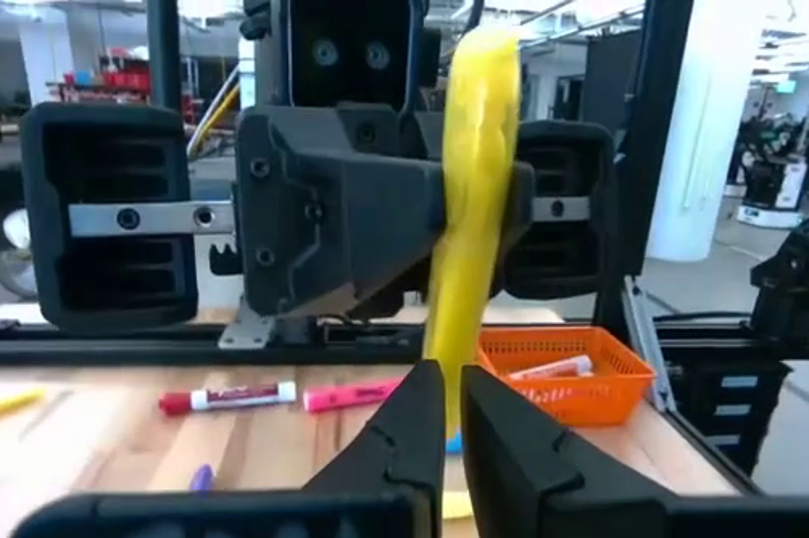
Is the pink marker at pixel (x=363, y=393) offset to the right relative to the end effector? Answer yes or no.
no

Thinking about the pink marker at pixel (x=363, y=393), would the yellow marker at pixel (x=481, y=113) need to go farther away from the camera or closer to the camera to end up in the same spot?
farther

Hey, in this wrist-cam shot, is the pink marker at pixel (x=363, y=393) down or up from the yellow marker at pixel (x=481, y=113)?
down

